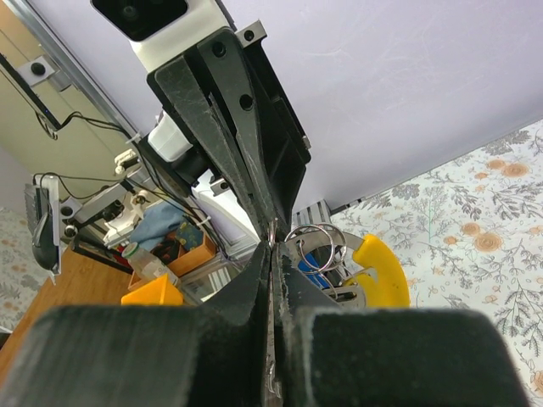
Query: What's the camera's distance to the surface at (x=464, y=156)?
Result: 28 in
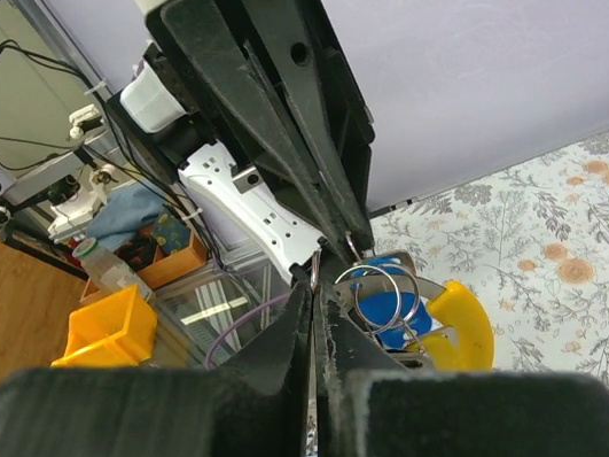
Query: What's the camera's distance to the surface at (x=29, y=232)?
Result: 63 in
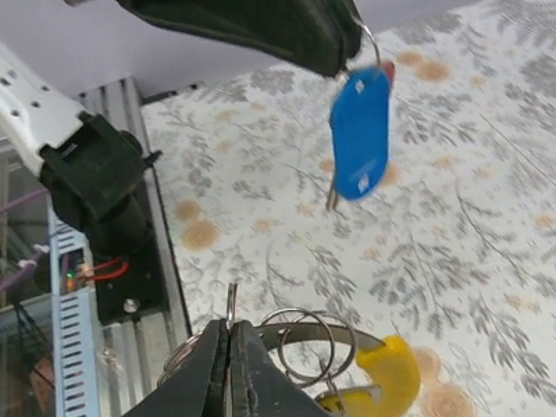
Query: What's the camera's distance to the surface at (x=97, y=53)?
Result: 29 in
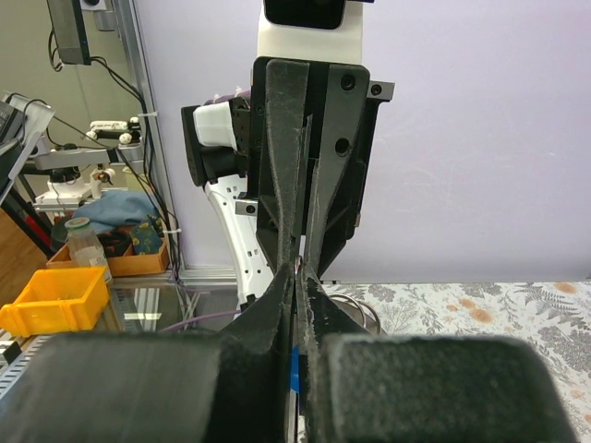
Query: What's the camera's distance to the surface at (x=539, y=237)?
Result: 33 in
